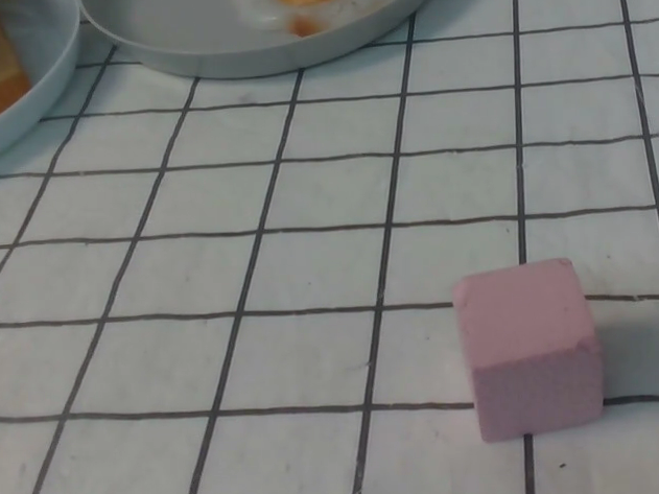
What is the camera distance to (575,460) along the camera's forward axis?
0.259 meters

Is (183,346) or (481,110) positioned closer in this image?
(183,346)

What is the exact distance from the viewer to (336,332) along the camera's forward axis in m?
0.311

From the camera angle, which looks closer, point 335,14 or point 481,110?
point 481,110

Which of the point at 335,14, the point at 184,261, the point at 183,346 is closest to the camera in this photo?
the point at 183,346

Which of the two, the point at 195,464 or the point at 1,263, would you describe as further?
the point at 1,263

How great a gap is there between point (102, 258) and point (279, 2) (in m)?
0.164

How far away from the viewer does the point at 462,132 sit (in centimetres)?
37.2

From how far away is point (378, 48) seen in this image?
0.426 metres

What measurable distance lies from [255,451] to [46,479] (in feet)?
0.209

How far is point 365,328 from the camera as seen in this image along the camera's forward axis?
0.310 m

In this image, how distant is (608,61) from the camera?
0.387 meters

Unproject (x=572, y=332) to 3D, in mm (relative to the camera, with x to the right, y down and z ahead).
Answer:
(64, 23, 246)

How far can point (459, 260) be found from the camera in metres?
0.323

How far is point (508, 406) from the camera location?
0.258 metres

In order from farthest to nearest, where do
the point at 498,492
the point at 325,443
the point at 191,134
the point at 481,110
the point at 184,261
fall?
the point at 191,134 > the point at 481,110 > the point at 184,261 > the point at 325,443 > the point at 498,492

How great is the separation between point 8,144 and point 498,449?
0.842ft

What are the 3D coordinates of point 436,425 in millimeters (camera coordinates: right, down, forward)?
(31, 53, 278)

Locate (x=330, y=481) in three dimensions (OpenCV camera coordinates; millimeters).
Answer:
(0, 67, 272)

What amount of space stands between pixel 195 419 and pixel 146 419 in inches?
0.63

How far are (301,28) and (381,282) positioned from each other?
16.5 cm

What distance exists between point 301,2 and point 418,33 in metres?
0.061

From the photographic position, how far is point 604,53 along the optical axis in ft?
1.282
